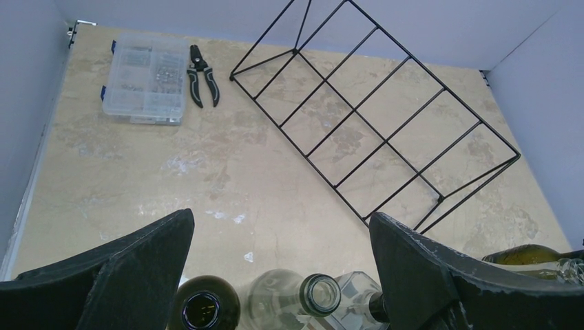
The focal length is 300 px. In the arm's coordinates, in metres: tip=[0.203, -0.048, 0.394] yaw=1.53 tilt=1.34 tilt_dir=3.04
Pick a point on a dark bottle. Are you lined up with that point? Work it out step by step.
Dark bottle: pixel (205, 309)
Spot straight below the gripper: (232, 292)
Gap right in the picture ≈ -0.032 m
Gap up in the picture ≈ -0.039 m
Picture right, in the arm's axes = (cos(yaw), sin(yaw)) = (cos(1.53), sin(1.53)) = (0.041, 0.999)
Picture up, in the arm's axes = (-sin(yaw), cos(yaw)) = (-0.999, 0.041)
Move = gap right × picture right + gap up × picture up = -0.032 × (0.041, 0.999) + (-0.039) × (-0.999, 0.041) = (0.038, -0.034) m
New position = tip + move = (0.203, -0.048) + (0.038, -0.034) = (0.241, -0.082) m
Distance to move = √(0.038² + (-0.034)²) = 0.051 m
Lined up (within 0.02 m)? 0.051 ≥ 0.02, so no
